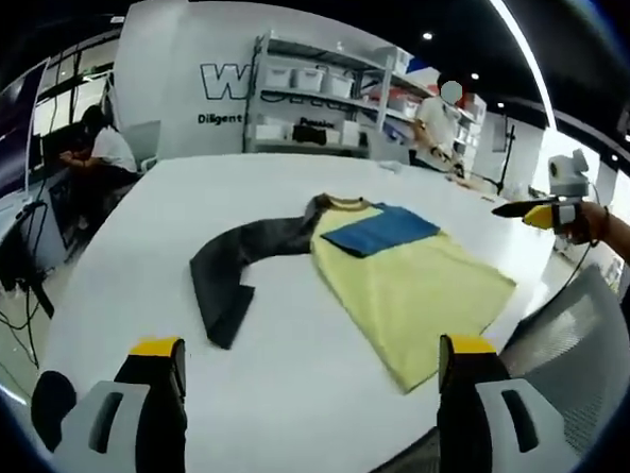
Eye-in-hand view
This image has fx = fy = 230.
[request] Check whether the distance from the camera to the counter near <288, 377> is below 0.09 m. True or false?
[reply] False.
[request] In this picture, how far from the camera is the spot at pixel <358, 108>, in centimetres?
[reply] About 288.4 cm.
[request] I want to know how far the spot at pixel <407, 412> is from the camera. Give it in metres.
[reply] Looks like 0.142 m.
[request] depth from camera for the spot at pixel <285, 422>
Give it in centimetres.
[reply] Depth: 13.3 cm.
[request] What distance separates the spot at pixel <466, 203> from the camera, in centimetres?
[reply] Roughly 85.4 cm from the viewpoint.
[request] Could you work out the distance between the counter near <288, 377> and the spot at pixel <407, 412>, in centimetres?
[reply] Roughly 11.5 cm.
